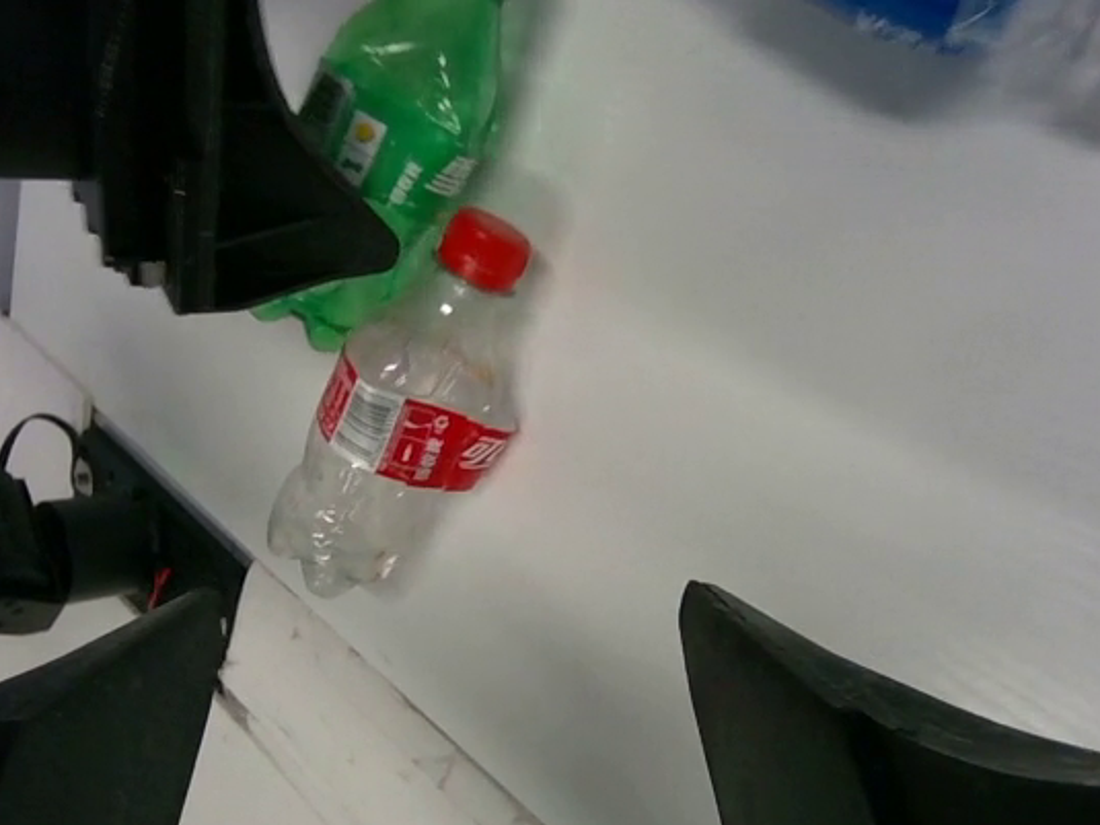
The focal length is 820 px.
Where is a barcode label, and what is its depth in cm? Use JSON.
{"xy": [362, 433], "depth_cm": 28.6}
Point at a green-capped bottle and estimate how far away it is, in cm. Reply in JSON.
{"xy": [399, 108], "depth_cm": 26.1}
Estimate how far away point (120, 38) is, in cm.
19.2
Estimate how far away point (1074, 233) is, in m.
0.194
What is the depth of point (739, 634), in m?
0.117
